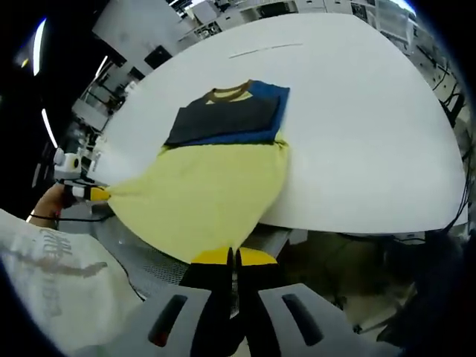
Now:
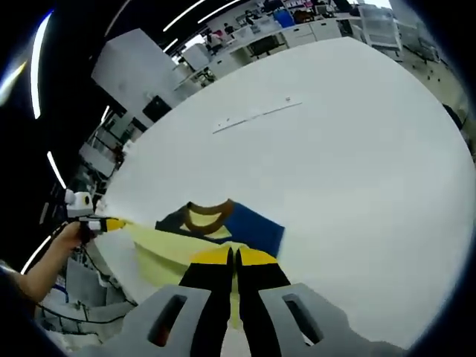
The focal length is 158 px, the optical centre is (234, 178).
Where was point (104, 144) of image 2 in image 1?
[97, 99]
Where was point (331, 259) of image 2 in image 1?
[321, 109]
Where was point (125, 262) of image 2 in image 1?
[131, 166]
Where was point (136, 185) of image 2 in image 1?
[146, 106]
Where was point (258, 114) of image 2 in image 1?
[267, 46]
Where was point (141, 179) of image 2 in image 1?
[152, 100]
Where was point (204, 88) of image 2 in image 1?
[216, 34]
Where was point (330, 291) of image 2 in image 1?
[326, 127]
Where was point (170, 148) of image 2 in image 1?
[185, 72]
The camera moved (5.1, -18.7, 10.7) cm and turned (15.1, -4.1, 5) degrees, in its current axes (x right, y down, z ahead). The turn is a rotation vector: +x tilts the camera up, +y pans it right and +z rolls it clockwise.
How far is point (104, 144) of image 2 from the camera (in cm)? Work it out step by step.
Match in image 1: (97, 99)
Lens distortion: too large to triangulate
Depth ≈ 609.8 cm
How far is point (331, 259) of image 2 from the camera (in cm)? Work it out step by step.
Match in image 1: (321, 109)
Lens distortion: too large to triangulate
Depth ≈ 15.7 cm
